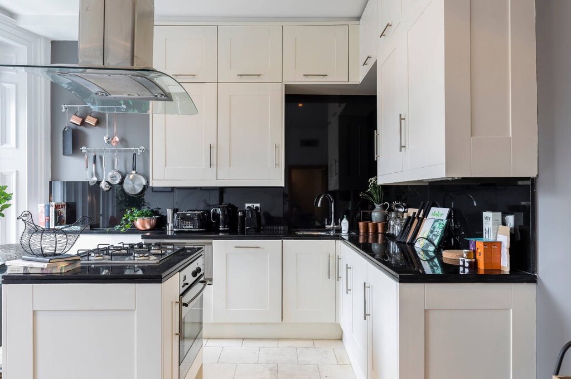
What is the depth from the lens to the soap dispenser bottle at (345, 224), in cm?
341.6
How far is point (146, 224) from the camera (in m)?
3.49
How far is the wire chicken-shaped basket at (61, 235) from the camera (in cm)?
165.1
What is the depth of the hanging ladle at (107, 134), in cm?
365.8
